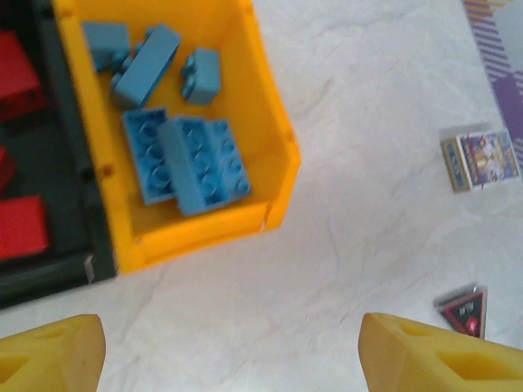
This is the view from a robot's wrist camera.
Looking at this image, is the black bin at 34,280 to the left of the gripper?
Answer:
yes
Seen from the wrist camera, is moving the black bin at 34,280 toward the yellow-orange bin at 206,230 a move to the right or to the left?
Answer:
right
